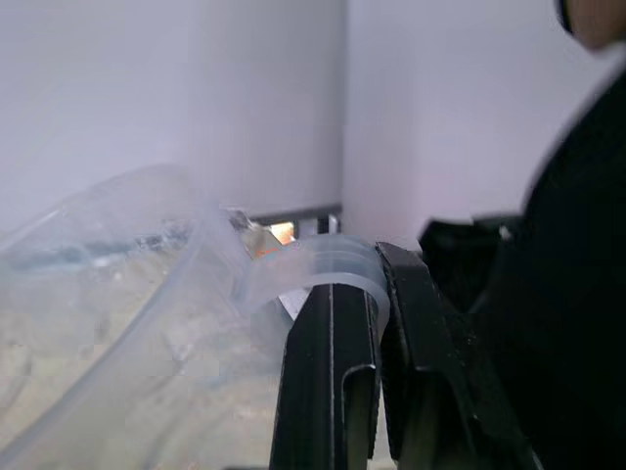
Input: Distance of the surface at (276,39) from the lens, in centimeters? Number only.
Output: 78
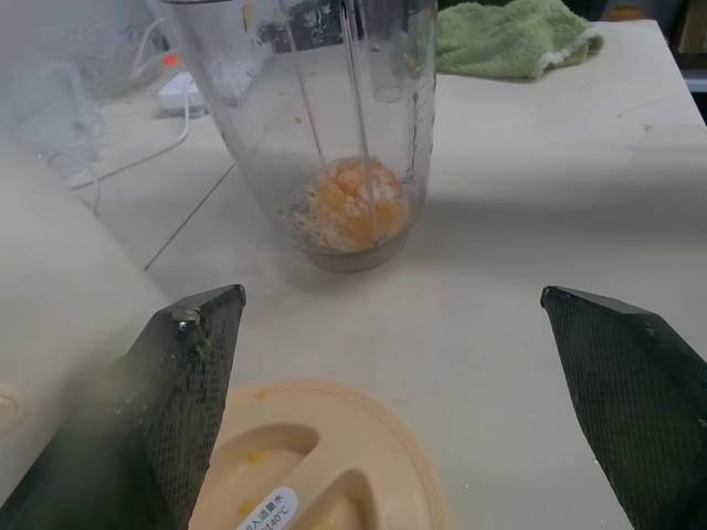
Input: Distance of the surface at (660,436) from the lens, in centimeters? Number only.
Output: 6
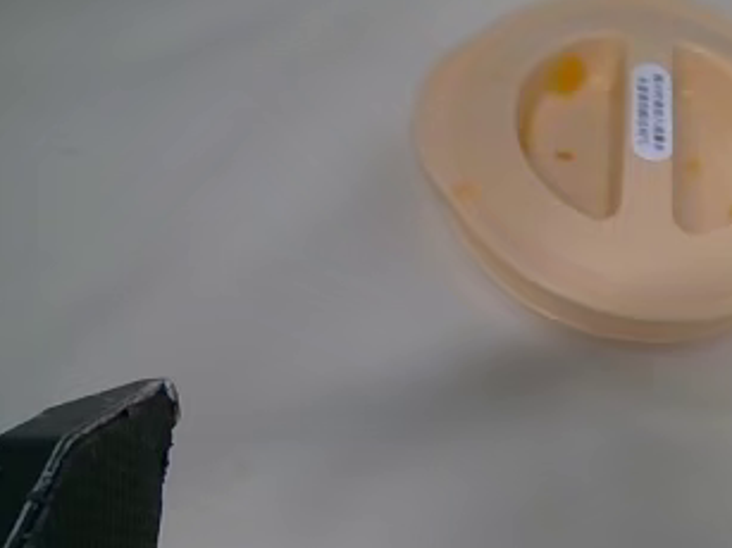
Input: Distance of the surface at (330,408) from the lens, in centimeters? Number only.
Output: 26
